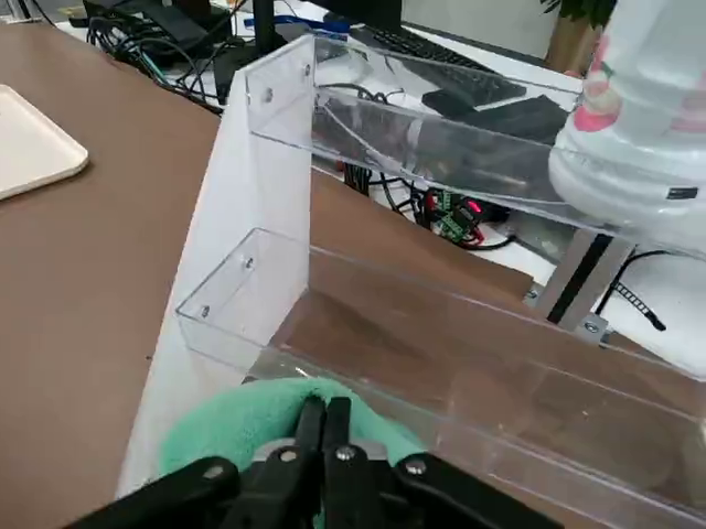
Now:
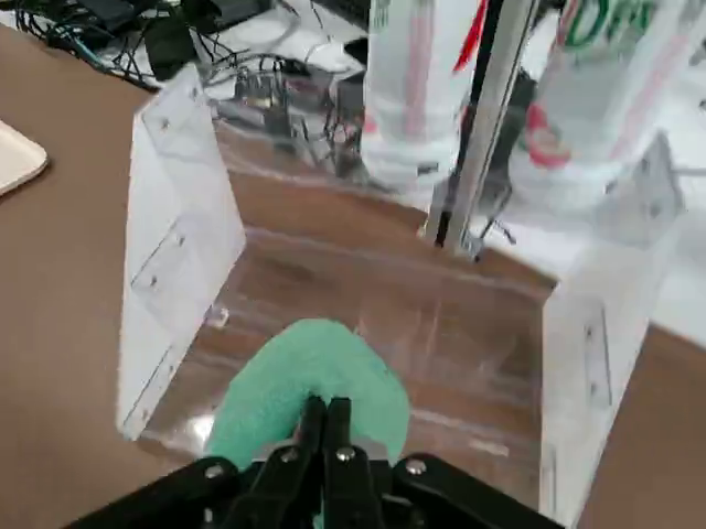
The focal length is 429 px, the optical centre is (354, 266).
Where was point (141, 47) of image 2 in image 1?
[208, 71]
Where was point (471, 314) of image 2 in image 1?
[601, 416]
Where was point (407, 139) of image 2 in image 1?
[682, 132]
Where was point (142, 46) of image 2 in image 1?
[210, 71]
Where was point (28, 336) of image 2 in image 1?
[11, 364]
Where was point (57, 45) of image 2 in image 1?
[125, 59]
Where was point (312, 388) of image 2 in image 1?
moved
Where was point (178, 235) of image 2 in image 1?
[245, 254]
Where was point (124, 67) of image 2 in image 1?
[187, 87]
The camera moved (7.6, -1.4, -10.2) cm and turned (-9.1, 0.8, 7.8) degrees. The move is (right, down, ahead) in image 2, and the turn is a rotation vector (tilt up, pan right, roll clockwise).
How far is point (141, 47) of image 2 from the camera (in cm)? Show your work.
Match in image 1: (208, 71)
Lens distortion: small
Without the rotation = (208, 71) rotated by (9.1, -0.8, -7.8) degrees = (156, 6)
Parallax in y = 6 - 47 = -41 px
Pixels from centre = 6 - 266 = -260 px
Depth = (focal length · move down - pixels from centre · move ahead) / parallax = (429 · (-1.4) - (-260) · (-10.2)) / (-41) = (-600.6 - 2652) / (-41) = -3252.6 / (-41) = 79.3 cm
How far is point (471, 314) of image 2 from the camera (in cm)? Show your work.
Match in image 1: (601, 416)
Lens distortion: small
Without the rotation = (601, 416) rotated by (9.1, -0.8, -7.8) degrees = (597, 310)
Parallax in x = 597 - 471 = 126 px
Pixels from centre = 597 - 354 = 243 px
Depth = (focal length · move right - pixels from centre · move ahead) / parallax = (429 · 7.6 - 243 · (-10.2)) / 126 = (3260.4 - (-2478.6)) / 126 = 5739 / 126 = 45.5 cm
